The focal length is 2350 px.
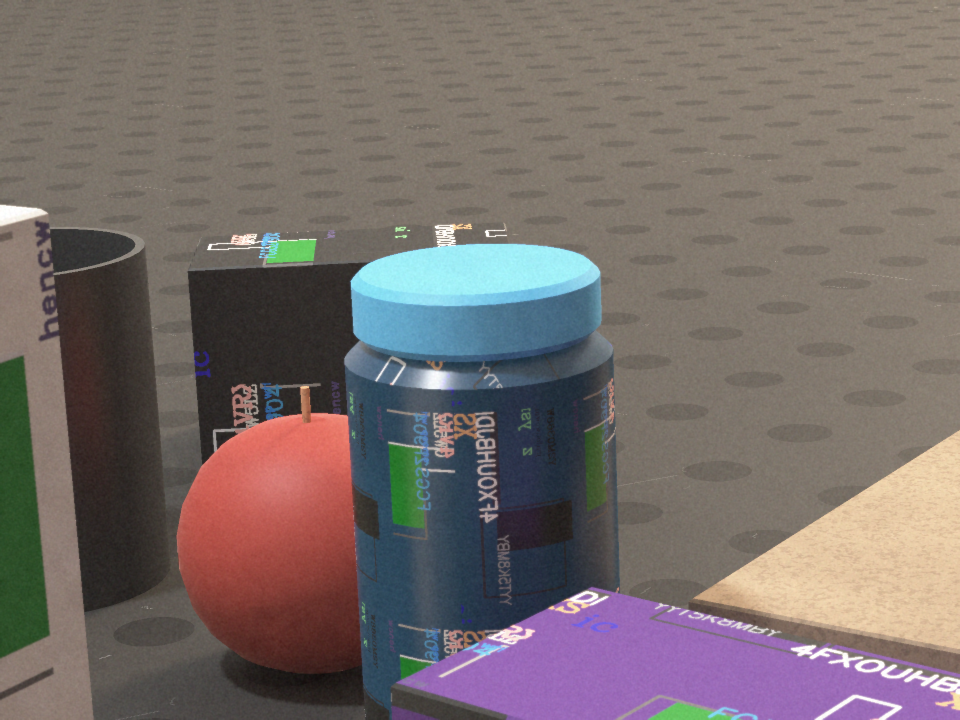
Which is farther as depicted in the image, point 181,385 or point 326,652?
point 181,385

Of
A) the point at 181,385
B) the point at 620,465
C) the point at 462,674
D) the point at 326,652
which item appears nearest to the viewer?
the point at 462,674

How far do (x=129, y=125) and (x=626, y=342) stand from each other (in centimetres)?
76.2

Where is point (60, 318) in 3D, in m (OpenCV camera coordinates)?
(-0.126, -0.012, 0.706)

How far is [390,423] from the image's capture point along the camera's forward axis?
0.516 m

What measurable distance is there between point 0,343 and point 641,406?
56.2 cm

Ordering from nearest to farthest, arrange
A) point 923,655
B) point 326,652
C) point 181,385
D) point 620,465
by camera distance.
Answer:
point 923,655 < point 326,652 < point 620,465 < point 181,385

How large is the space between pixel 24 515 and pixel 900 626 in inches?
9.16

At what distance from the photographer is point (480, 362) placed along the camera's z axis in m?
0.510

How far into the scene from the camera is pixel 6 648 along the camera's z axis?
0.393m

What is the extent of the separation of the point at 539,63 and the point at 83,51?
465 mm

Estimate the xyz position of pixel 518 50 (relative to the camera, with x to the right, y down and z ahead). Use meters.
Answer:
(0.033, -0.267, 2.024)

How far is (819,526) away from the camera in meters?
0.615

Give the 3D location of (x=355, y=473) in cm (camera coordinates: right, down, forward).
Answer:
(-2.8, 2.6, 53.3)

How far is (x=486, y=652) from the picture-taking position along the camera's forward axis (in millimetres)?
470

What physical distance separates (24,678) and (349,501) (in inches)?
9.68

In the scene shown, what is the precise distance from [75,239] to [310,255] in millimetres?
121

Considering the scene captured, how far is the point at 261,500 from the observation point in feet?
2.098

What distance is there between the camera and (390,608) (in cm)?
52.9

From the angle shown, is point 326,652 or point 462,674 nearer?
point 462,674

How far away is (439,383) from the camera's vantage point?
50.8 centimetres

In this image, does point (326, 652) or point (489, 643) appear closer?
point (489, 643)

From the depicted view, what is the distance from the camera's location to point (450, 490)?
513 millimetres
